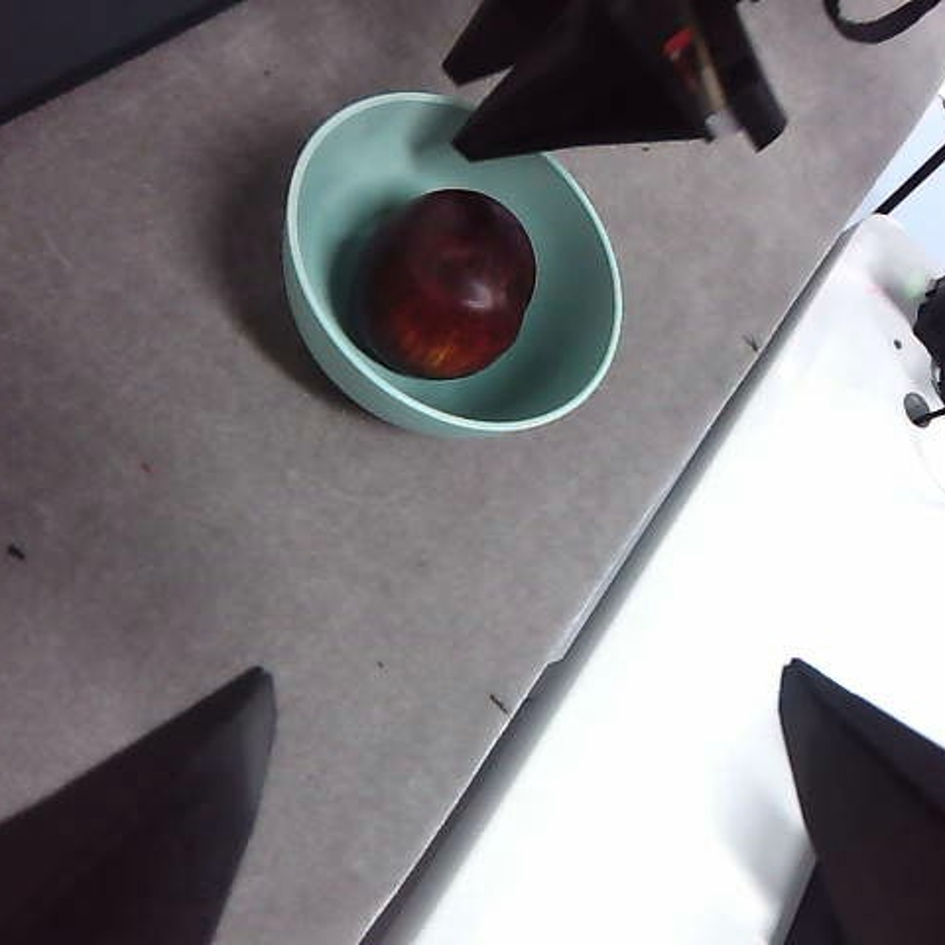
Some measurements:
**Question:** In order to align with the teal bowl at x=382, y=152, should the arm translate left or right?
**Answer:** left

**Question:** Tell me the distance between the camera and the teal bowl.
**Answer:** ~31.5 cm

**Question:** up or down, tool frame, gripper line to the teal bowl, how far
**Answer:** up: 6.7 cm

